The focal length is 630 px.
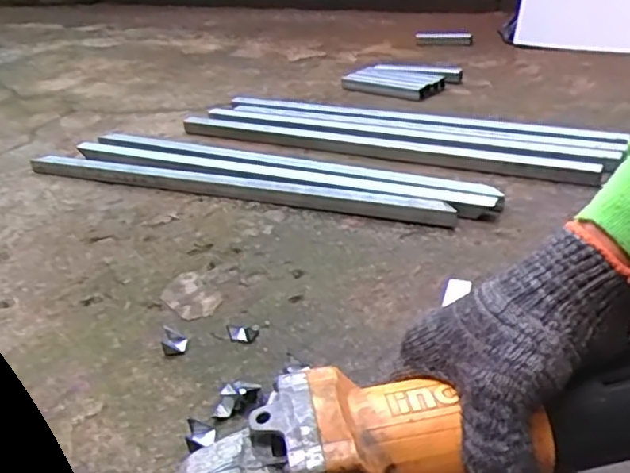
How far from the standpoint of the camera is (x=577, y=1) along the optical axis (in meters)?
1.287

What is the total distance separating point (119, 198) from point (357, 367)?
0.433 meters

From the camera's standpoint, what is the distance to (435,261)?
619 mm

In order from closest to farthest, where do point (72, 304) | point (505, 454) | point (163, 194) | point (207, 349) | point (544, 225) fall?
1. point (505, 454)
2. point (207, 349)
3. point (72, 304)
4. point (544, 225)
5. point (163, 194)

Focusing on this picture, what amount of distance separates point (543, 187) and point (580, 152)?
0.078 m

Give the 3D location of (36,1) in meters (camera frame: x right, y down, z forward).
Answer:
(-0.926, -0.783, 2.107)

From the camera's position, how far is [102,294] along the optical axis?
1.997ft

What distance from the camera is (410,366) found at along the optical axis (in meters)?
0.318

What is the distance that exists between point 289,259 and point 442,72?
614mm

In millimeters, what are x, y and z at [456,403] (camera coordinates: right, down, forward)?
(66, 77, 293)

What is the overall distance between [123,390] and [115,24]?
156.6 cm

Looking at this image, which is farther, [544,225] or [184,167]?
[184,167]

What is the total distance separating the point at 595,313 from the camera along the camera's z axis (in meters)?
0.279

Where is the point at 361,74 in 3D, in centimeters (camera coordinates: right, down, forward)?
(8.3, -29.0, 113.6)

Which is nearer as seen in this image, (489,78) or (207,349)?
(207,349)

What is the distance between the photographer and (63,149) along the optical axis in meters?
0.976

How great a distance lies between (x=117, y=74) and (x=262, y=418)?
1194 mm

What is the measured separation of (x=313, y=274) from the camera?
61.9cm

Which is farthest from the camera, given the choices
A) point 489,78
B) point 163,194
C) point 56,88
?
point 56,88

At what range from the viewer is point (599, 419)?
0.964 ft

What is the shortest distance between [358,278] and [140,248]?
24.5 centimetres

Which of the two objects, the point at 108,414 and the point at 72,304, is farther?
the point at 72,304

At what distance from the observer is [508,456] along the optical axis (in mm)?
263
